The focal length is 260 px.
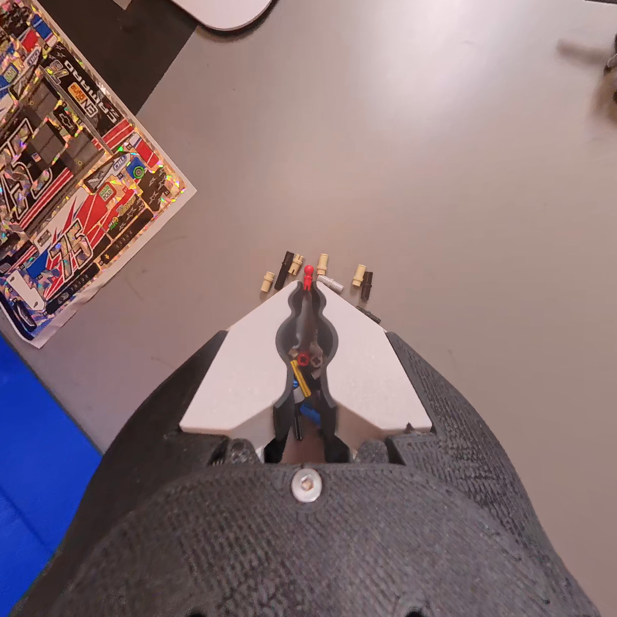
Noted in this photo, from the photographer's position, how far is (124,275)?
0.175m

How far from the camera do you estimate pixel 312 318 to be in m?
0.154

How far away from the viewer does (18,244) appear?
186mm

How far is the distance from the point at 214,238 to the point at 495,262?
0.538 feet

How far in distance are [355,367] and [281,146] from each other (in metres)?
0.141

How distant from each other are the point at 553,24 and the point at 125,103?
24.7cm

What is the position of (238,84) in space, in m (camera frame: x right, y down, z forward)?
(-0.042, -0.137, 0.158)

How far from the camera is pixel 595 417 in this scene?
0.445 feet

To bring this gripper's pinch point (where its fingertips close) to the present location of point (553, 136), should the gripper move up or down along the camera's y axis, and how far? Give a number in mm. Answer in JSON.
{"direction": "up", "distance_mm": 74}

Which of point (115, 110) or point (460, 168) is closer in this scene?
point (460, 168)

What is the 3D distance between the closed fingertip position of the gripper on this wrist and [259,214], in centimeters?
5.3

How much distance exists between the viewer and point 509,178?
138mm

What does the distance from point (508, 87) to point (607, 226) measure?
3.46 inches

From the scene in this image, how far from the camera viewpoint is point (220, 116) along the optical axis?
16.0 centimetres

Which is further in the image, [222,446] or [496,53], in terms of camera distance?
[496,53]

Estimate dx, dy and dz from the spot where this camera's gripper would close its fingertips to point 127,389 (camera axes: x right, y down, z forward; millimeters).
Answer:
(-124, 70, 25)

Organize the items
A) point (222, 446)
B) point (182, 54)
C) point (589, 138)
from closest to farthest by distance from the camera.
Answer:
point (222, 446)
point (589, 138)
point (182, 54)

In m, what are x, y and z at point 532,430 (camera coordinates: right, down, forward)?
(0.121, 0.066, 0.140)

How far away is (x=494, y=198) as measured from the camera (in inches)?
5.48

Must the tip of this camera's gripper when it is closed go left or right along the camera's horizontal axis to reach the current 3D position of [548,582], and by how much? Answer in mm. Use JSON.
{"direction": "right", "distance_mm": 39}

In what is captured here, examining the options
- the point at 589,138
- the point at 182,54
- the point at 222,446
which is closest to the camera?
the point at 222,446

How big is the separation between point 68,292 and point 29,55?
0.543ft

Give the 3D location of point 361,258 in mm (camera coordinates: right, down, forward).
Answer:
(31, -29, 151)

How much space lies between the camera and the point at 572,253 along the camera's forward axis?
0.134 meters

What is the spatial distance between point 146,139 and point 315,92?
112mm

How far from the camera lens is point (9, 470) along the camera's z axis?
0.138m

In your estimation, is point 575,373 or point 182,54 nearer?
point 575,373
